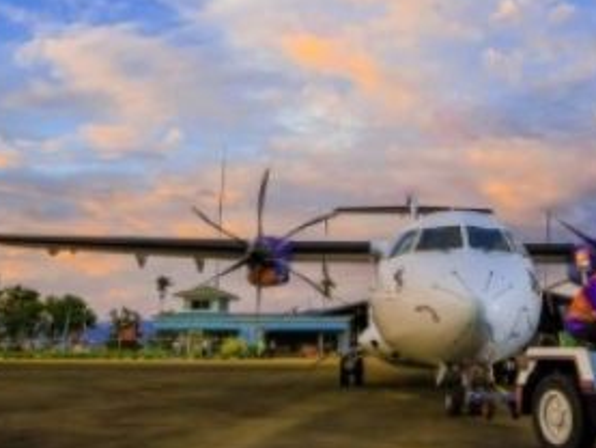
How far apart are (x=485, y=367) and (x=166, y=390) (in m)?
10.6

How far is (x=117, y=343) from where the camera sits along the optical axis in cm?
7881

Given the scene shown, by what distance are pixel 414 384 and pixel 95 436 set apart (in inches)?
578

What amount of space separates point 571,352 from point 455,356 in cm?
406

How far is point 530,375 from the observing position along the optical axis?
930cm

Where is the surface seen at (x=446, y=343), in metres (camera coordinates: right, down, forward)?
(2.34, 1.88, 12.30)

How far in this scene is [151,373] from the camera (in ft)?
107

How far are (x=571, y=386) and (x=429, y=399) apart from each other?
9.63 metres

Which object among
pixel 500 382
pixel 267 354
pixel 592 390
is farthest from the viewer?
pixel 267 354

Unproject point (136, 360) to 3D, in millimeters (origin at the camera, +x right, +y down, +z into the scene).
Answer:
(-10574, 9156, 55422)

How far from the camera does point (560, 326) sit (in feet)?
61.5

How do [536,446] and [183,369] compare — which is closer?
[536,446]

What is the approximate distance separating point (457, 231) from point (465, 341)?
2.43 m

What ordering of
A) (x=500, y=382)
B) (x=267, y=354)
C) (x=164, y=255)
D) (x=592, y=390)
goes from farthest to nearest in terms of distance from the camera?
(x=267, y=354)
(x=164, y=255)
(x=500, y=382)
(x=592, y=390)

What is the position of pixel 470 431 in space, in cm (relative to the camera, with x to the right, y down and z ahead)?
(246, 296, 1119)

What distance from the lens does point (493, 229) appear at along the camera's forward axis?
1400 cm

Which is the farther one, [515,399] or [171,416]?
[171,416]

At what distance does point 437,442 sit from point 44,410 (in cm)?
819

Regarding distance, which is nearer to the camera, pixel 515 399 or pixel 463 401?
pixel 515 399

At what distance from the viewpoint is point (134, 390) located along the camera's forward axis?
21.1 meters

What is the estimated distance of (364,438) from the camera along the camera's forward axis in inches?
417

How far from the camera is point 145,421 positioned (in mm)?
13192

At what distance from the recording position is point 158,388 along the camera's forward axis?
868 inches
